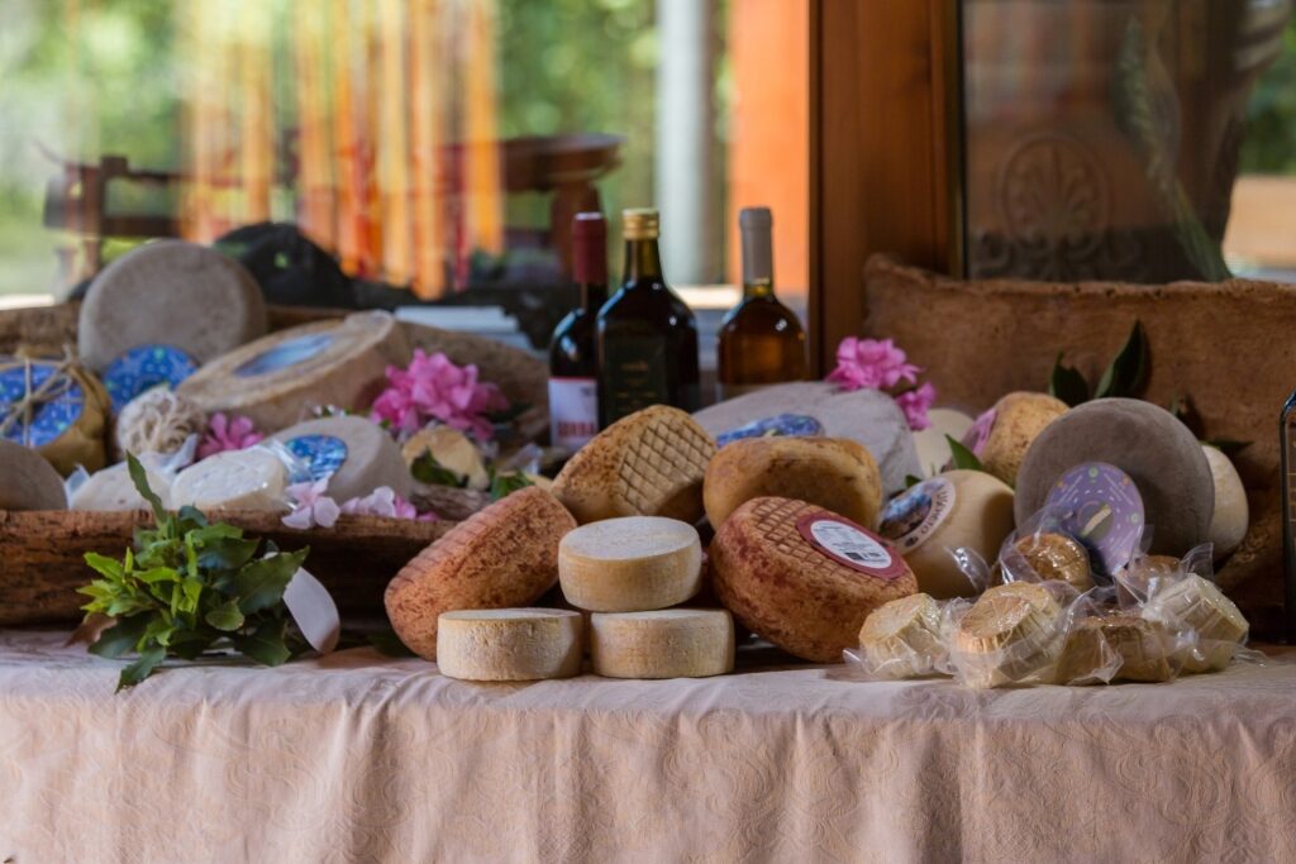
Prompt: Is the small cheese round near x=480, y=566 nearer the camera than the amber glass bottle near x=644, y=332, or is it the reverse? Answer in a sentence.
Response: The small cheese round is closer to the camera.

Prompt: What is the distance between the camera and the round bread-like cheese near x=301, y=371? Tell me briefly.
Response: 216 cm.

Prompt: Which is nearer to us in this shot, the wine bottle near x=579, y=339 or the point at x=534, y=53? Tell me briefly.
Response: Closer: the wine bottle near x=579, y=339

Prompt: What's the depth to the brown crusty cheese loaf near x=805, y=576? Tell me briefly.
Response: 154 cm, roughly.

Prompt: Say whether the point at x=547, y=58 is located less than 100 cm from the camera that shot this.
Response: No.

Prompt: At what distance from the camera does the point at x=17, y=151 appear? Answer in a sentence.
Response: Its depth is about 264 cm.

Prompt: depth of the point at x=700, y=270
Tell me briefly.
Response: Roughly 253 cm from the viewpoint.

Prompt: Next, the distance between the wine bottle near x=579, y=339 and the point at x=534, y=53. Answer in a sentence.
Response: I'd say 65 cm.

